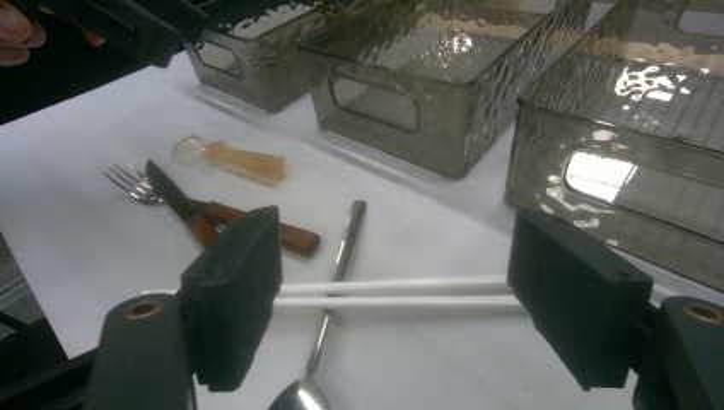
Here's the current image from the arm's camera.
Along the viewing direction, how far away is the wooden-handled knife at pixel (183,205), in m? 0.279 metres.
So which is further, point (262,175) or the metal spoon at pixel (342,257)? Point (262,175).
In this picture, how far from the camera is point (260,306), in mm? 83 millimetres.
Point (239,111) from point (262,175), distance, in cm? 12.6 centimetres.
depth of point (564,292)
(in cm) 7.9 centimetres.
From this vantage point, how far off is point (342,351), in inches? 7.6 inches.
